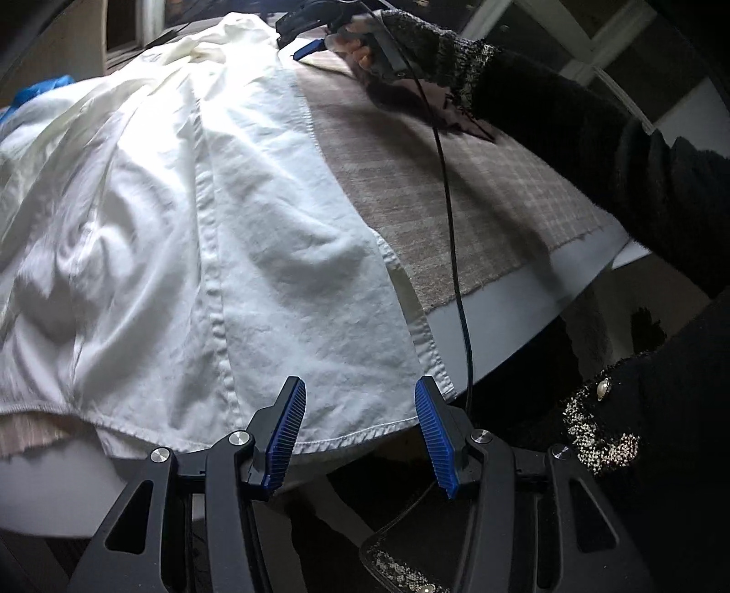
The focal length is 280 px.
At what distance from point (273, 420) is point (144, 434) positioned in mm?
116

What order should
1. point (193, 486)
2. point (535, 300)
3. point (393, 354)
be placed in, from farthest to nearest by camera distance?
point (535, 300) → point (393, 354) → point (193, 486)

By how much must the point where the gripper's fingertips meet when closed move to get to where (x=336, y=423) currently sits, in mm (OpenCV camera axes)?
(-15, 38, 37)

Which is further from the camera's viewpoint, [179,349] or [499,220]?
[499,220]

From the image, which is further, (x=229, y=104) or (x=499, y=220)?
(x=499, y=220)

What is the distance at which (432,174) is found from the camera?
302mm

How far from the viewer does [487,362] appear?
250 millimetres

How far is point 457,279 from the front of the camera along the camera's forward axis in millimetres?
264

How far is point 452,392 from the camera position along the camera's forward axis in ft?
0.724

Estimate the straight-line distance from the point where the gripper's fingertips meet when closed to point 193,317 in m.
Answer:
0.110

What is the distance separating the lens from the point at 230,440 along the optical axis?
2.86 inches

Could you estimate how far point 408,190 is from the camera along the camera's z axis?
0.281 metres

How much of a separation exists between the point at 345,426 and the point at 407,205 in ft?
0.710

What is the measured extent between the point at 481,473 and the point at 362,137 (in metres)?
0.331

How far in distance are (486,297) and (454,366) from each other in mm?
87

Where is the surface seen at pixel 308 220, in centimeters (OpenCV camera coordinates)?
(-4.0, -6.7, 20.6)

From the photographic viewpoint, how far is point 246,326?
16.3cm

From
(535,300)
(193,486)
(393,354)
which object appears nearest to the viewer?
(193,486)

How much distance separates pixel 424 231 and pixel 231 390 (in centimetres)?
22.5

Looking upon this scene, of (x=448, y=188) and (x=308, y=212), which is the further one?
(x=448, y=188)

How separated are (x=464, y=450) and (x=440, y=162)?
1.116ft

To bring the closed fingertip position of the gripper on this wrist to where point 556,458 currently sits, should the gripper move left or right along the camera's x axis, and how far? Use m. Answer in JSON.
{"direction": "right", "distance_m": 0.060}

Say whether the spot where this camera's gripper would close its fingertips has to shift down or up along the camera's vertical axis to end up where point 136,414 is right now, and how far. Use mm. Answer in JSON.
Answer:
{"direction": "down", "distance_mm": 32}

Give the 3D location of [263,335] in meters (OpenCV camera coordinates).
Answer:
(-0.060, 0.017, 0.167)

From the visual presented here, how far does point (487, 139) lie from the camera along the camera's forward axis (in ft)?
1.279

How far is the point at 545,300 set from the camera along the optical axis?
0.310m

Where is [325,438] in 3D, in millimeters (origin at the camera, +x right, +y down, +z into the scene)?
(-22, 81, 161)
